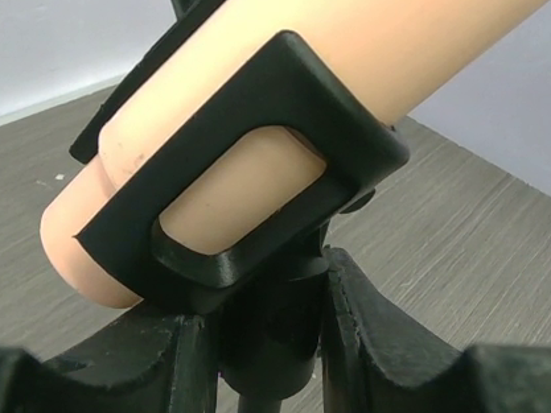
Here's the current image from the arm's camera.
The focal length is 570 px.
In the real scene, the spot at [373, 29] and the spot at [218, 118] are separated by 1.0 in, point to point.
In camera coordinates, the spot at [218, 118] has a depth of 3.2 in.
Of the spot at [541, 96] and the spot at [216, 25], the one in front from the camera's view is the spot at [216, 25].
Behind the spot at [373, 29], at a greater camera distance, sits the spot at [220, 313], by 1.5 in.
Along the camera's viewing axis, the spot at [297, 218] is 3.6 in out.
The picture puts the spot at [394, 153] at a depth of 3.4 in.
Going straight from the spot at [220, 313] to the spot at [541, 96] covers 24.1 in.
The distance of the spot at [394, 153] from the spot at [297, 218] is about 0.7 in.
